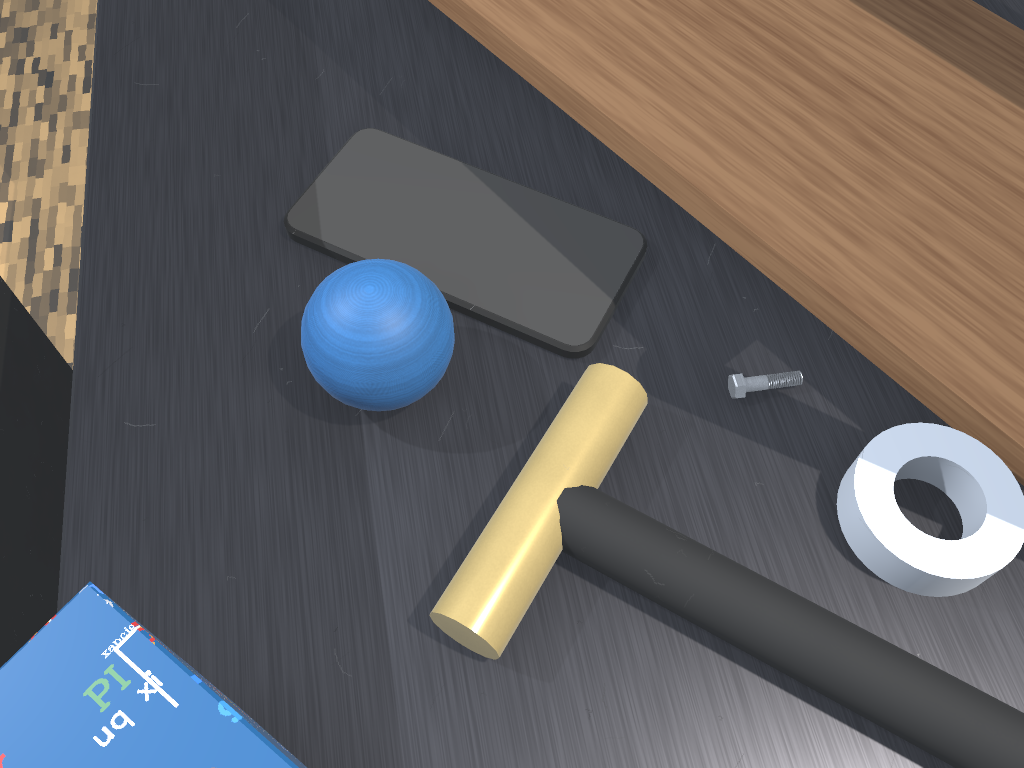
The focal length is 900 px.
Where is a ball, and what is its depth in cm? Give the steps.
Pixel: (377, 334)
Edges: (301, 335), (453, 335)
Size in the image = 453 - 301 = 152 px
True size ≈ 5.4 cm
Distance from the camera = focal length · true size / size in the image = 900 · 5.4 / 152 = 32.0 cm
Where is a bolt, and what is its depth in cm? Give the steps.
Pixel: (762, 382)
Edges: (728, 386), (802, 382)
Size in the image = √((802 - 728)² + (386 - 382)²) = 74 px
True size ≈ 3.0 cm
Distance from the camera = focal length · true size / size in the image = 900 · 3.0 / 74 = 36.5 cm
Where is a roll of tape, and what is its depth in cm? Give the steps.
Pixel: (960, 480)
Edges: (871, 570), (991, 450)
Size in the image = √((991 - 871)² + (570 - 450)²) = 170 px
True size ≈ 6.3 cm
Distance from the camera = focal length · true size / size in the image = 900 · 6.3 / 170 = 33.4 cm
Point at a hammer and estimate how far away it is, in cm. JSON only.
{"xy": [698, 589], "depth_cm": 29.2}
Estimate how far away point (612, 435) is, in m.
0.32
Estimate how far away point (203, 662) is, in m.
0.30
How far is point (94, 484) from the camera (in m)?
0.34
